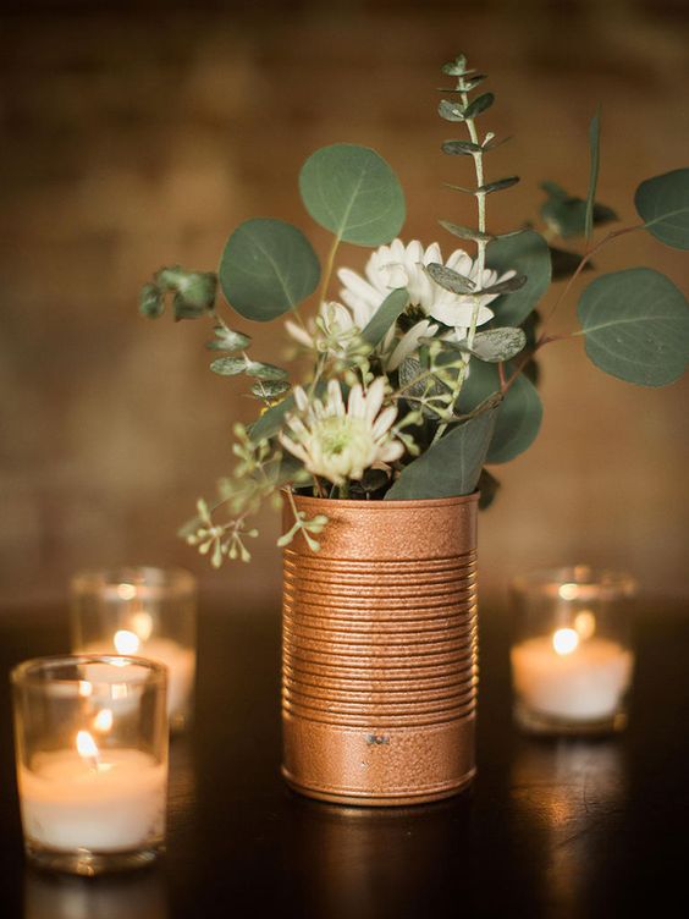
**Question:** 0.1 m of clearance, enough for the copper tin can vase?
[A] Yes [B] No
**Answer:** A

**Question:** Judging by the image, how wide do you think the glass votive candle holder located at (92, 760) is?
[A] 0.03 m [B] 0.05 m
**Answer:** B

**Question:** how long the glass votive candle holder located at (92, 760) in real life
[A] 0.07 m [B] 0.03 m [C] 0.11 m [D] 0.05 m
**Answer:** A

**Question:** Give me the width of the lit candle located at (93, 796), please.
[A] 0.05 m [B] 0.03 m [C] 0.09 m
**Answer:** A

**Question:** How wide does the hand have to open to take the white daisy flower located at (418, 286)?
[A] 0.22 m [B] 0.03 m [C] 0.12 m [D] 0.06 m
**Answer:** D

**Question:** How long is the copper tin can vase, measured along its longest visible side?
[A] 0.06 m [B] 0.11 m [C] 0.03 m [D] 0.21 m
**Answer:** B

